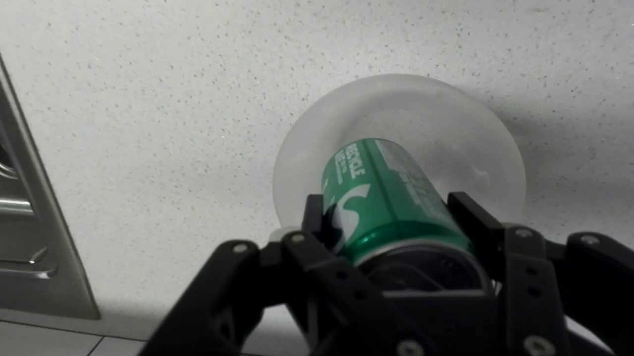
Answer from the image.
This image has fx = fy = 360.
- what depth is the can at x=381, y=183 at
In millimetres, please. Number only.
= 147
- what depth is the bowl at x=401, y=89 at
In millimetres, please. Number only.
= 271
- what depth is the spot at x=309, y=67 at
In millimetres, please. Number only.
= 349
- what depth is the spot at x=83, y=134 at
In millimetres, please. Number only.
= 422
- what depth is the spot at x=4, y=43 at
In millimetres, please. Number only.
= 385
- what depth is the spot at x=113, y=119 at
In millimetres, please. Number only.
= 408
